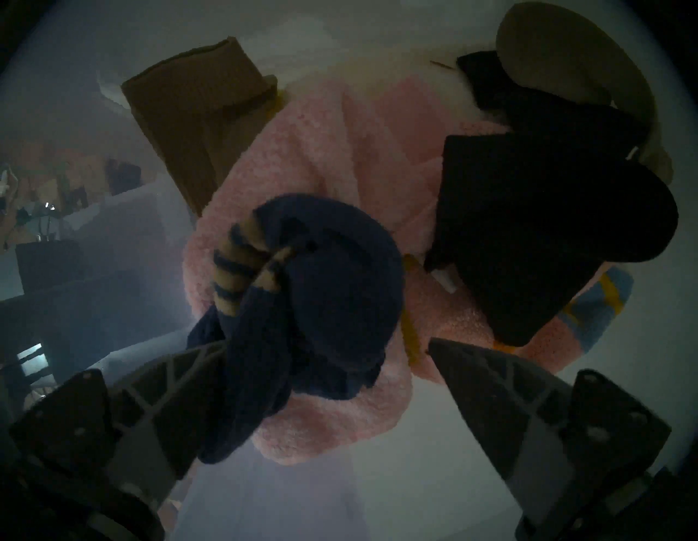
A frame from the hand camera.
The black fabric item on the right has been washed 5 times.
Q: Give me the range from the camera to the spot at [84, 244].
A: 19.4 centimeters
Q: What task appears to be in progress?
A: Picking up or sorting socks
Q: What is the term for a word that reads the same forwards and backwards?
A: A palindrome
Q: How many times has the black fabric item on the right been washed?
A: 5 times
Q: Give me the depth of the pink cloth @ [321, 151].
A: 11.7 centimeters
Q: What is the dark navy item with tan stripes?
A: It appears to be a bundled sock.
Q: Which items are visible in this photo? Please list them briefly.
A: Socks, pink fuzzy fabric, two gripper jaws
